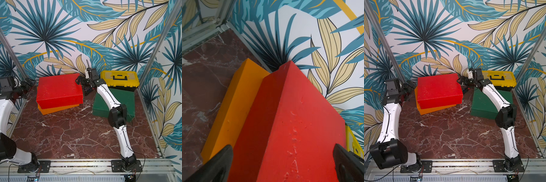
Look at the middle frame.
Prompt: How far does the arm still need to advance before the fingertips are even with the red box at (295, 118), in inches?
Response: ~4.0 in.

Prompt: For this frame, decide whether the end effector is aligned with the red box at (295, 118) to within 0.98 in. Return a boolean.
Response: False

